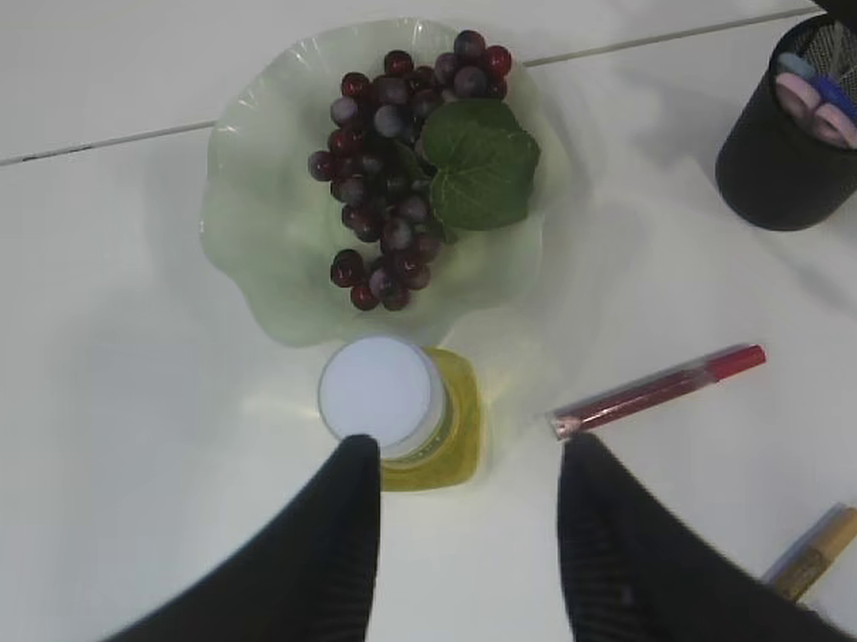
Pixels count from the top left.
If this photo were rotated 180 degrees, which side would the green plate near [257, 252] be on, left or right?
right
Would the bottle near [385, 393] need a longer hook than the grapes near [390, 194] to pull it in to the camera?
no
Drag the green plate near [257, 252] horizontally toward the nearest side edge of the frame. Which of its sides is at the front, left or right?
left
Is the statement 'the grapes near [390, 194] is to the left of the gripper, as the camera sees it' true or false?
true
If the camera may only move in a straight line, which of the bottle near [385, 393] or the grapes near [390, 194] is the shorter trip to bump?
the bottle
